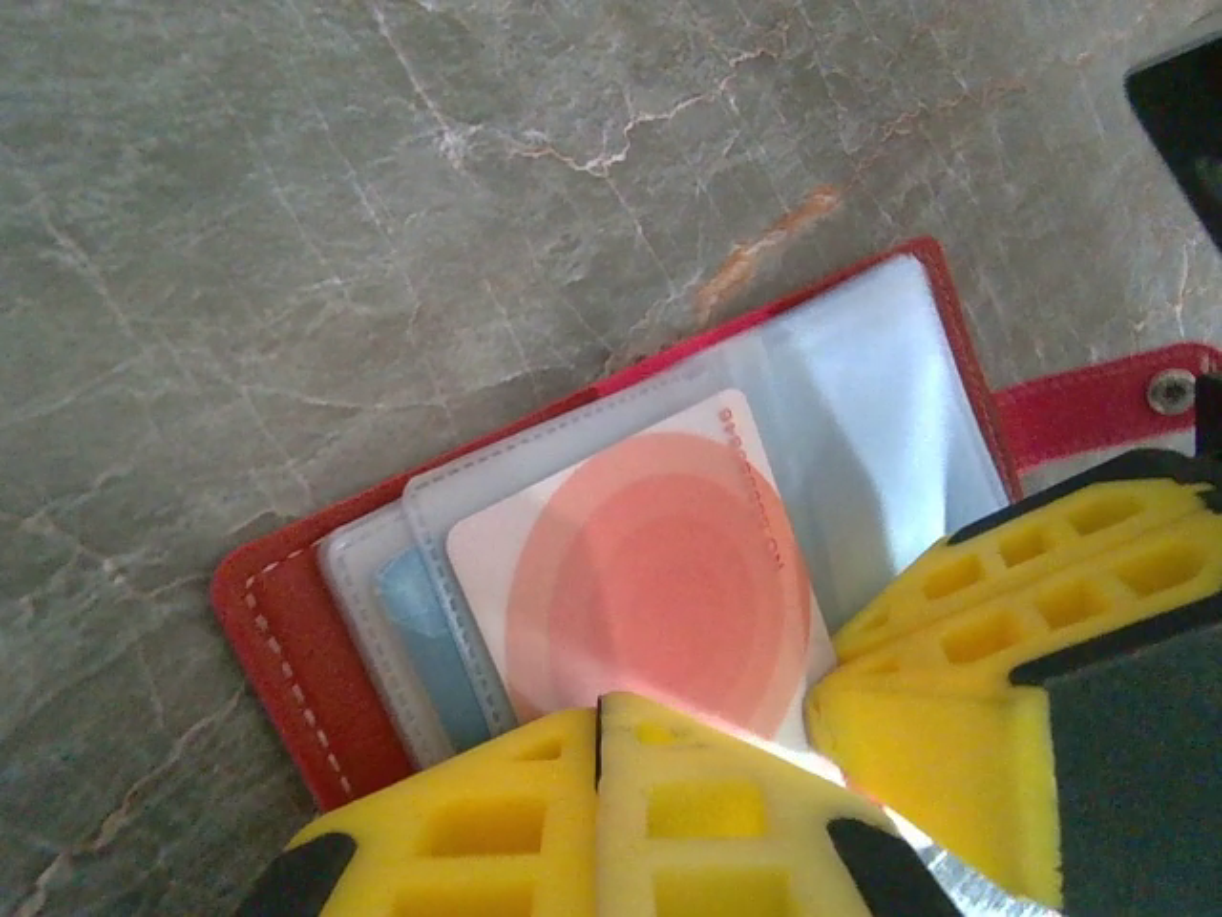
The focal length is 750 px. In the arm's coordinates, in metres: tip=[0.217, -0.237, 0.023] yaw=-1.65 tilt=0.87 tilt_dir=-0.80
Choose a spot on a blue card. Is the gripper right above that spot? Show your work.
Blue card: at (411, 610)
Spot straight below the gripper: (547, 721)
Error right in the picture ~ -0.023 m
Error up in the picture ~ 0.016 m
Picture right, in the arm's axes = (cos(yaw), sin(yaw)) = (cos(-1.65), sin(-1.65)) = (-0.079, -0.997)
Picture up, in the arm's axes = (-sin(yaw), cos(yaw)) = (0.997, -0.079)
Move = error right * picture right + error up * picture up = -0.023 * (-0.079, -0.997) + 0.016 * (0.997, -0.079) = (0.018, 0.022) m
Target = tip + move = (0.217, -0.237) + (0.018, 0.022) = (0.235, -0.215) m
Distance to move = sqrt(0.018**2 + 0.022**2) = 0.028 m
Lined up (within 0.02 m)? 0.028 >= 0.02, so no
